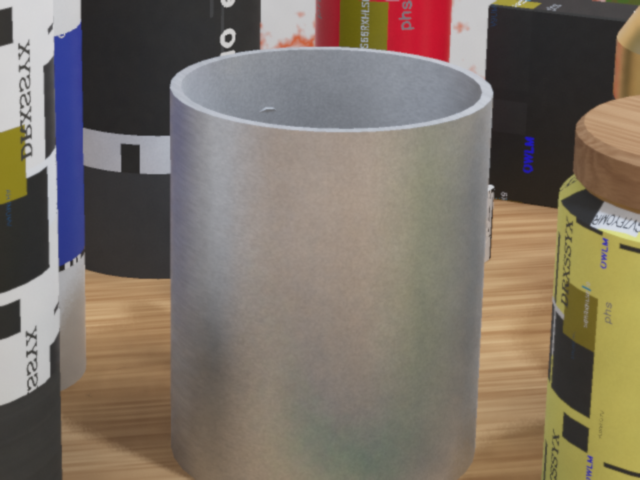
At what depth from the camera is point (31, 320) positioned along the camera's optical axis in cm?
56.5

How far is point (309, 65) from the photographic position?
64.3 cm

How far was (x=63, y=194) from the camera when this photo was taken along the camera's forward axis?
0.652 meters

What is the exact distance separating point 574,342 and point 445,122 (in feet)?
0.233

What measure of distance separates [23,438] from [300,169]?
10.4 centimetres

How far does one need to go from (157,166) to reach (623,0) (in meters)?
2.022

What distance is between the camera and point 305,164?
562 mm

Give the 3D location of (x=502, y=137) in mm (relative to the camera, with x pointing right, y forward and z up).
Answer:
(73, 854, 41)

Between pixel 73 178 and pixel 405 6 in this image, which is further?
pixel 405 6

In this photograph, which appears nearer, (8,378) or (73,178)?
(8,378)

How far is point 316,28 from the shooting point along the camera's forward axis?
838 mm

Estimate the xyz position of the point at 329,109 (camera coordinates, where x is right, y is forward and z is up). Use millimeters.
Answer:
(3, 648, 40)

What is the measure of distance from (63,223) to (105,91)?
0.105 metres

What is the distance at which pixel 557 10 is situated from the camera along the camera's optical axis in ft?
2.728

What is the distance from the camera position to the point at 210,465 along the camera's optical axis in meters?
0.606

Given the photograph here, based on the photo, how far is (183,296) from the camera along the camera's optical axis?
0.601m

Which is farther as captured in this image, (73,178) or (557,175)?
(557,175)
